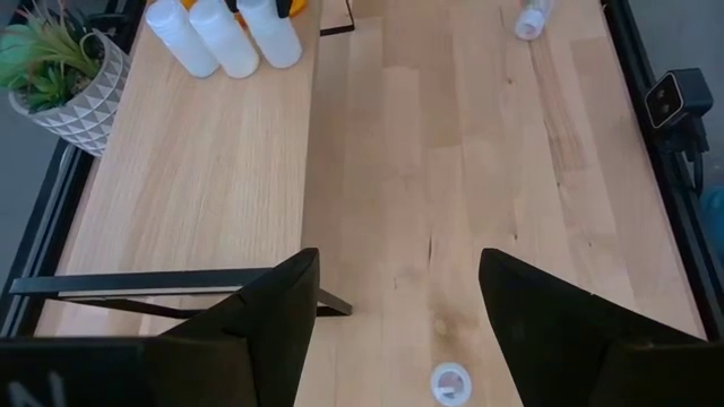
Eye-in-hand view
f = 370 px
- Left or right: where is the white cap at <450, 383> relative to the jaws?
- The side of the gripper that the white cap at <450, 383> is on is the right.
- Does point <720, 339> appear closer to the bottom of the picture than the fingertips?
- Yes.
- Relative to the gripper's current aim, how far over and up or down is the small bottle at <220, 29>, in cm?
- To face the small bottle at <220, 29> head-on, the hand should translate 12.6 cm left and 8.9 cm up.
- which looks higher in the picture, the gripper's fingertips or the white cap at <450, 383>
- The gripper's fingertips are higher in the picture.
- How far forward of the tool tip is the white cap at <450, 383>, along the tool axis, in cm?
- The gripper's remaining advance to be level with the white cap at <450, 383> is 15.8 cm.
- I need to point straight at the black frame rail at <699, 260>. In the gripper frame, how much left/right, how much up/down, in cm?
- Aligning the claw with the black frame rail at <699, 260> in the gripper's frame takes 29.6 cm right and 10.4 cm down.
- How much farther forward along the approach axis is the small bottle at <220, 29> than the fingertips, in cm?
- The remaining forward travel before the fingers are even with the small bottle at <220, 29> is 22.2 cm.
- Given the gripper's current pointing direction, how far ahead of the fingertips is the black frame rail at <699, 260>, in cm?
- For the fingertips to be even with the black frame rail at <699, 260>, the arm must advance 20.1 cm.
